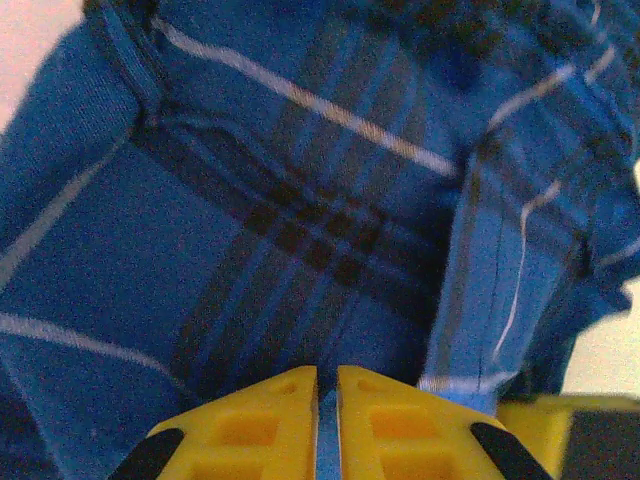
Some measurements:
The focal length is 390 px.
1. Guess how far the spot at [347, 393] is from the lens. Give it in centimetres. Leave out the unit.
7.6
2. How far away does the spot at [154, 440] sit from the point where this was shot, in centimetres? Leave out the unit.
6.0
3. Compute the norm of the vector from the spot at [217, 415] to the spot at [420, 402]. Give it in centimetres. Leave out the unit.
3.7
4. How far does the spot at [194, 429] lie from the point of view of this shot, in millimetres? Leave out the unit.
64
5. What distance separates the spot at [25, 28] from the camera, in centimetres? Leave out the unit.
10.0
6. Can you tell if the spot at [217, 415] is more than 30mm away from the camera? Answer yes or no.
Yes
